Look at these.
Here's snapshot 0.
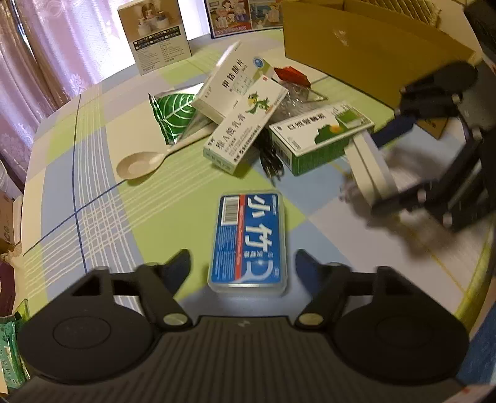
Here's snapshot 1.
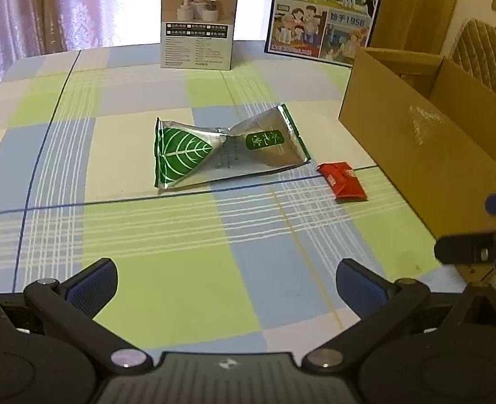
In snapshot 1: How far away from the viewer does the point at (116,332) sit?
25 cm.
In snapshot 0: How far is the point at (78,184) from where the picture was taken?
27 cm.
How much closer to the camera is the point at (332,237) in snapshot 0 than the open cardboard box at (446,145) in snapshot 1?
13 cm.
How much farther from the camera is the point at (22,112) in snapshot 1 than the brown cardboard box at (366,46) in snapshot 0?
18 cm.
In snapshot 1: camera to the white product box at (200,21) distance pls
51 cm.
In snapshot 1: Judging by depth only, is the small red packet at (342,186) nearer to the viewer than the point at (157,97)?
Yes.
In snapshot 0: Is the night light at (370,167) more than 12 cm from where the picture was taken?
Yes.
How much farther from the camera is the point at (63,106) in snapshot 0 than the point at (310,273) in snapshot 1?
14 cm.
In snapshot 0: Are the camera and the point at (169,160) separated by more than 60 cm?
No.
